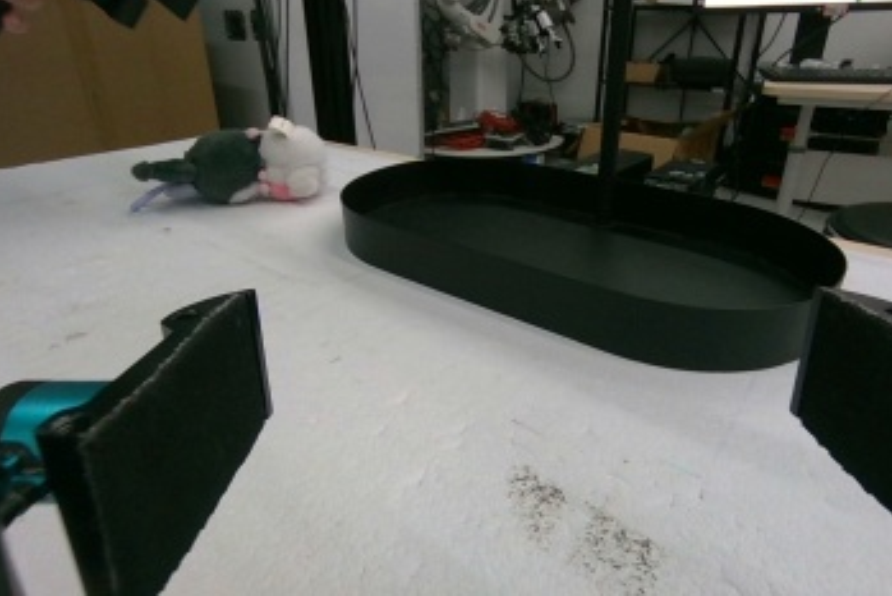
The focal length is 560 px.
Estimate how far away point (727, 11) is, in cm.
148.4
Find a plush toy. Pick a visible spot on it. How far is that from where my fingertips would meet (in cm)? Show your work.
Where the fingertips would meet: at (513, 321), depth ≈ 11.2 cm
Plush toy: at (241, 167), depth ≈ 42.1 cm
Forward = object depth - fingertip depth = 42.1 - 11.2 = 30.9 cm
Right of the fingertips ≈ -18.2 cm
Down from the fingertips ≈ -9.8 cm
Straight-line distance = sqrt(forward^2 + right^2 + down^2) = sqrt(30.9^2 + (-18.2)^2 + (-9.8)^2) = 37.2 cm
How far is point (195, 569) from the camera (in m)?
0.148
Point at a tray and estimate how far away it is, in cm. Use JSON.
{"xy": [670, 277], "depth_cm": 30.9}
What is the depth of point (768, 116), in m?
2.419
